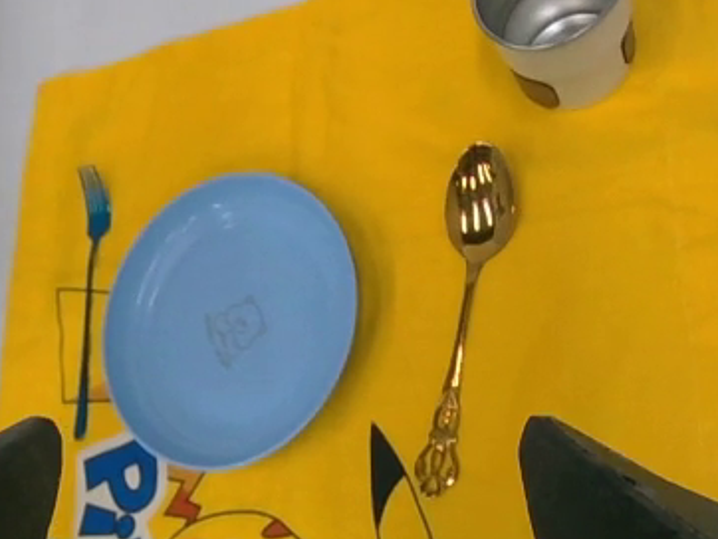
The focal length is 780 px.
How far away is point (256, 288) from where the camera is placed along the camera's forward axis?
521 millimetres

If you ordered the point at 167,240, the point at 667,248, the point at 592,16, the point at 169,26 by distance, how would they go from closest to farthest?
the point at 667,248 → the point at 592,16 → the point at 167,240 → the point at 169,26

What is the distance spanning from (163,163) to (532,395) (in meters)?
0.332

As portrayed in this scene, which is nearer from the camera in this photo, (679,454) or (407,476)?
(679,454)

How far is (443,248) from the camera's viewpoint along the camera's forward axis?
0.476 m

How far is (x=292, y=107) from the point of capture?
0.556 m

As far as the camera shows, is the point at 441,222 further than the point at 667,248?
Yes

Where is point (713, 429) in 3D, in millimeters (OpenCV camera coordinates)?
(174, 79, 387)

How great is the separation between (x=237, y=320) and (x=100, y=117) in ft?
0.787

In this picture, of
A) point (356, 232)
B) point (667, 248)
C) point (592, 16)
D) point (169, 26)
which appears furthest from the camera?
point (169, 26)

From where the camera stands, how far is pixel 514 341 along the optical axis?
441 millimetres

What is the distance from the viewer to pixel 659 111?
44.5 cm

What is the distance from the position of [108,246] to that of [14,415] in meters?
0.153

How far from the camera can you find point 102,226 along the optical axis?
0.605 metres

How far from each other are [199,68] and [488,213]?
282 millimetres

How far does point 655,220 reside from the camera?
0.429 m

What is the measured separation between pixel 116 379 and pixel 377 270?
198 mm

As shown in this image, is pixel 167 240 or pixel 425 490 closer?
pixel 425 490

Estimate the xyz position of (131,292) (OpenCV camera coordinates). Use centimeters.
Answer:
(-16.3, 1.6, 54.8)

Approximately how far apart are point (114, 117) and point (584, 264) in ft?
1.307

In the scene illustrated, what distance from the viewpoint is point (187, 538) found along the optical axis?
0.494 m

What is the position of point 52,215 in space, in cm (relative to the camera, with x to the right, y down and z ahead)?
(-25.5, -4.5, 63.4)

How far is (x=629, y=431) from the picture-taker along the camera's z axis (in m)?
0.403
